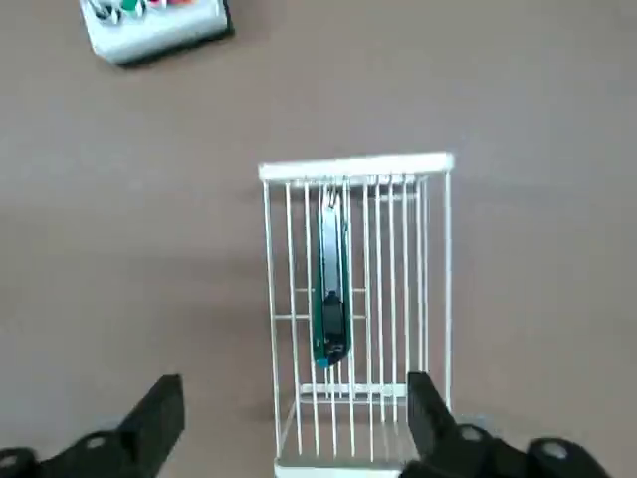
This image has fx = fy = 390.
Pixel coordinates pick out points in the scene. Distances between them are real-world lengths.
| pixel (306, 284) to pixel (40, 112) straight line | 0.460 m |
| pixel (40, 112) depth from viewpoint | 0.556 m |
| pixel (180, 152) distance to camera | 0.543 m |
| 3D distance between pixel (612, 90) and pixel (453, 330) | 0.367 m |
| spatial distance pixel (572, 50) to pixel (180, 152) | 0.533 m |
